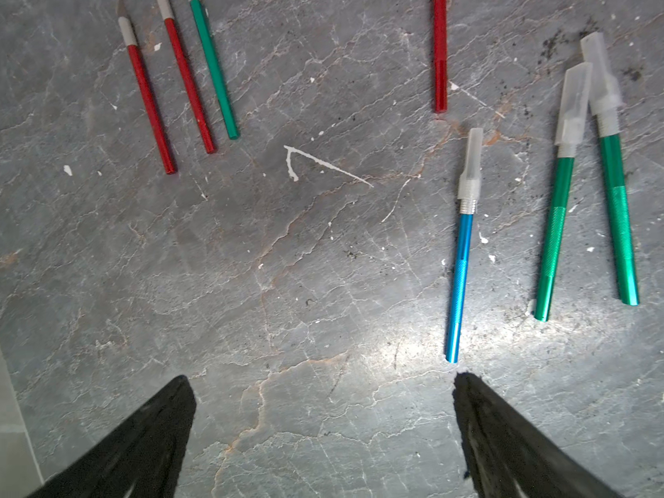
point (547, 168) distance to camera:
17.4 centimeters
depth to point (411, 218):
19.1 centimeters
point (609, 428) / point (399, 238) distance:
17.5 centimeters
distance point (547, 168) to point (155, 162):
27.9 centimeters
